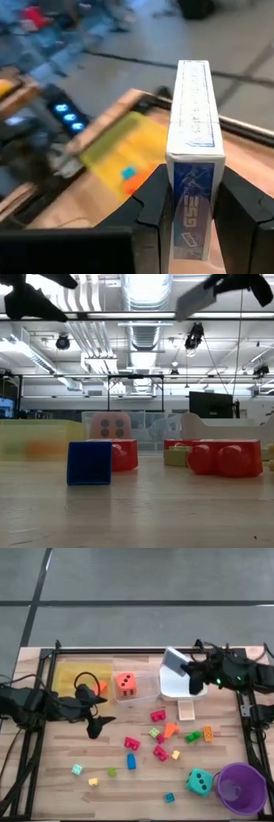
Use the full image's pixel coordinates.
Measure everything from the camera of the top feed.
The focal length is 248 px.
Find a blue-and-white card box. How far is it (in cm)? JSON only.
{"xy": [193, 130], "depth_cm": 8.5}
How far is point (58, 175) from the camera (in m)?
0.672
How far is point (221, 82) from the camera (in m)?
2.323
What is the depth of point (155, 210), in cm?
6.6
